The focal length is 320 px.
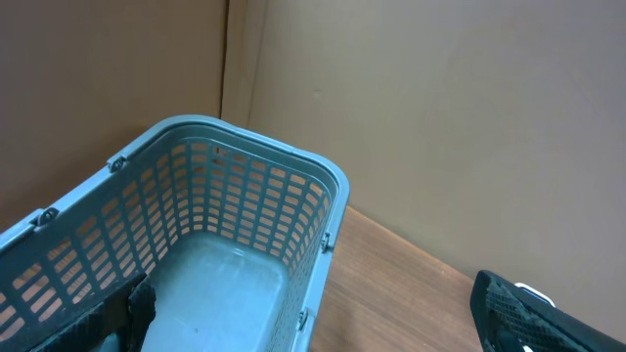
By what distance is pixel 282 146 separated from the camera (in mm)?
517

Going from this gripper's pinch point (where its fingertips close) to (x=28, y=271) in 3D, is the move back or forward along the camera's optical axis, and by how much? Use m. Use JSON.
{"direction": "forward", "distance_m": 0.217}

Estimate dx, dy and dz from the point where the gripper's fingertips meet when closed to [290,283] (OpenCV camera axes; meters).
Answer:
(-0.044, 0.165, 0.500)

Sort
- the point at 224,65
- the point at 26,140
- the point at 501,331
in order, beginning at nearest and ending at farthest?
the point at 501,331 → the point at 26,140 → the point at 224,65

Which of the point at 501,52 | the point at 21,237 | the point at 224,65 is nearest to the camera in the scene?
the point at 21,237

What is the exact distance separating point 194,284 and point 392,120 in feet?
1.72

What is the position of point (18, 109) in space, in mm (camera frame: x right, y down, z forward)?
(-408, -94, 434)

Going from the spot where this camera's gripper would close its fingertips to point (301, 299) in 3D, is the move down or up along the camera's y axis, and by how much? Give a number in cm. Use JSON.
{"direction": "down", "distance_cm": 9.3}

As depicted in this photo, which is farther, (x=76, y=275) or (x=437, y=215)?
(x=437, y=215)

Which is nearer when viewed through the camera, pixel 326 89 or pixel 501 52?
pixel 501 52

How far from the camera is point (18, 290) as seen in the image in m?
0.31

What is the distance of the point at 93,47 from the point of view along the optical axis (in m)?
0.48

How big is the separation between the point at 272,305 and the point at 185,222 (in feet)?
0.75

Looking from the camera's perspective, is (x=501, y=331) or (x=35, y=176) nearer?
(x=501, y=331)

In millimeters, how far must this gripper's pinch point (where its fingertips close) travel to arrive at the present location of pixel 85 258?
403

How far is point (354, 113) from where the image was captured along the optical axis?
0.75m

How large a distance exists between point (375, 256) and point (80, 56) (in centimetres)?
68.0

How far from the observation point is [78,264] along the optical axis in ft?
1.24

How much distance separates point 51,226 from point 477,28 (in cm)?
68.0

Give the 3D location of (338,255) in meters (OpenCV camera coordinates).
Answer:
(0.058, 0.181, 0.730)

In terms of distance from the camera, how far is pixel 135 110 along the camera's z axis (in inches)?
23.59

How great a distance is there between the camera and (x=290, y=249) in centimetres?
60.2

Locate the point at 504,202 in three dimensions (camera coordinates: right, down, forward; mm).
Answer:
(403, 54, 666)

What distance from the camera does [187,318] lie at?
0.52 metres

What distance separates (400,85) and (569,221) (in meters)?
0.43

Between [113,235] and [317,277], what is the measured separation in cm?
28.9

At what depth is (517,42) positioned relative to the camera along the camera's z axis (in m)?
0.53
